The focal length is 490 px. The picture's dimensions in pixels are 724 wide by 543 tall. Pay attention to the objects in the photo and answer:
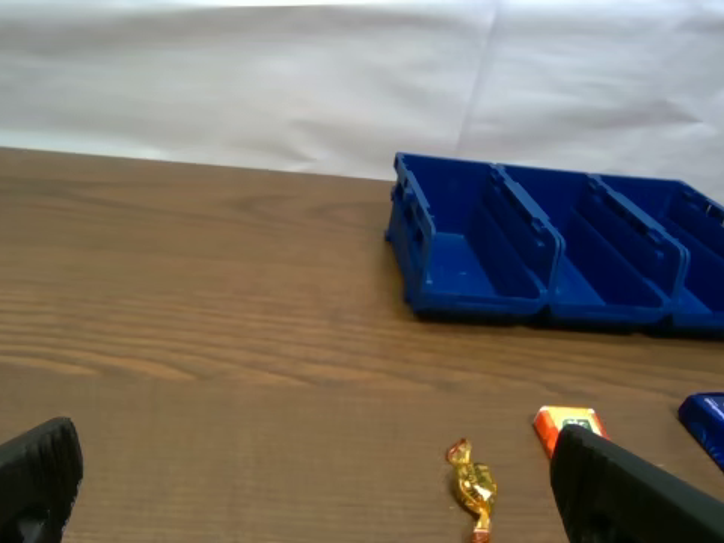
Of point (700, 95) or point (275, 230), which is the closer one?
point (275, 230)

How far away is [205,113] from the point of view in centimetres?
54.0

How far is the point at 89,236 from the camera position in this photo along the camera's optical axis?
41.8 cm

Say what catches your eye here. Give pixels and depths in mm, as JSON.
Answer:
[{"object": "orange box", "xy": [555, 415], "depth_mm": 323}, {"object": "gold-wrapped sweet", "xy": [471, 486], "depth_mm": 270}, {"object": "tray", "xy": [475, 299], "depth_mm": 382}]

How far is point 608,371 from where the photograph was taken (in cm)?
38.6

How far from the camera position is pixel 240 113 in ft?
1.784

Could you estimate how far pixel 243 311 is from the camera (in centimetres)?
37.1

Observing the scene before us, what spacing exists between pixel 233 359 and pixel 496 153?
0.423 metres

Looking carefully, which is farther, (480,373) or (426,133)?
(426,133)

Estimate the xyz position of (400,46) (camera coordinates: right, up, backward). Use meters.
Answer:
(0.039, 0.237, -0.520)

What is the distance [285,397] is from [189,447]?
6.7 centimetres

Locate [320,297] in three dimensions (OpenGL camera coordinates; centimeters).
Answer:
(-3.5, -2.2, -40.1)

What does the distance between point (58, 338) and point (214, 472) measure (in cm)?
15.4

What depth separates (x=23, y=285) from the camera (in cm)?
34.9

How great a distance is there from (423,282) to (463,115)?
0.917 ft

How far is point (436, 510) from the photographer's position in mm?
265

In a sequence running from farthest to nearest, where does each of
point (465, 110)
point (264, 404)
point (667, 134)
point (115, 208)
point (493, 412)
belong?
point (667, 134), point (465, 110), point (115, 208), point (493, 412), point (264, 404)

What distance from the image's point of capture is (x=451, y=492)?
0.276 meters
